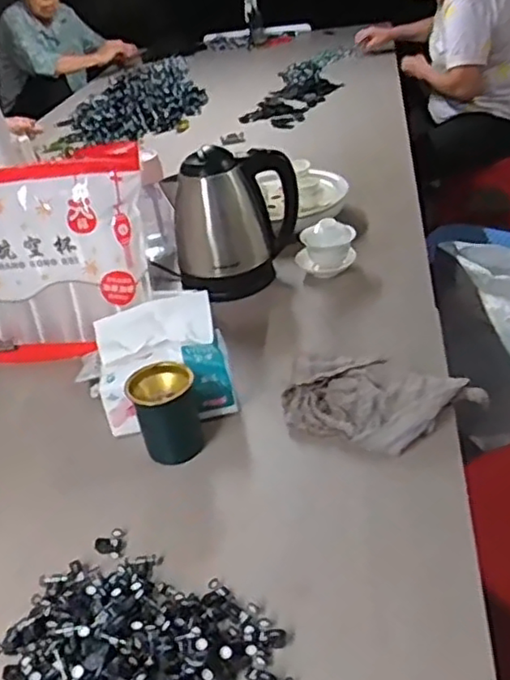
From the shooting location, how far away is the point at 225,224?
1.041 m

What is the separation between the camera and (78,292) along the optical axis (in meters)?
0.944

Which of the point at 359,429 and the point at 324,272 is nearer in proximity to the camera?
the point at 359,429

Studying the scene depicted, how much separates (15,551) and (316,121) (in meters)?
1.397

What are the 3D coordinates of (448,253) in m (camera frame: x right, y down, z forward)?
(0.386, -0.172, 1.303)

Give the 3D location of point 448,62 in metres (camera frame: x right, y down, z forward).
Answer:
(0.589, -0.841, 2.014)

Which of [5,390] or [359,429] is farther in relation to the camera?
[5,390]

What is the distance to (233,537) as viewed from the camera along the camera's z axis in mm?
665

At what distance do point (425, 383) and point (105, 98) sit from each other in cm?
170.1

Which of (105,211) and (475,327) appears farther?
(475,327)

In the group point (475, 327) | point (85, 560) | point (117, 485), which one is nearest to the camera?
point (85, 560)

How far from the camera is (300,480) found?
0.720 m

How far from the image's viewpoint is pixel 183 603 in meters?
0.590

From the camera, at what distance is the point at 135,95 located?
2.066 meters

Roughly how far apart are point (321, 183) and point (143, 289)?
0.442 m

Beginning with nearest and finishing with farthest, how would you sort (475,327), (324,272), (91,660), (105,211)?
(91,660)
(105,211)
(324,272)
(475,327)

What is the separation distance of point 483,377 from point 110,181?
0.746m

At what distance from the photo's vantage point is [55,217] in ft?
2.888

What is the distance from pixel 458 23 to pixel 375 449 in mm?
1636

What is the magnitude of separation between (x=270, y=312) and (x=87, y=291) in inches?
11.10

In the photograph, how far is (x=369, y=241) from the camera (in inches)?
45.24

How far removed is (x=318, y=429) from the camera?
759 millimetres

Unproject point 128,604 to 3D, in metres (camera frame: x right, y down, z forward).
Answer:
(-0.112, 0.234, 0.565)
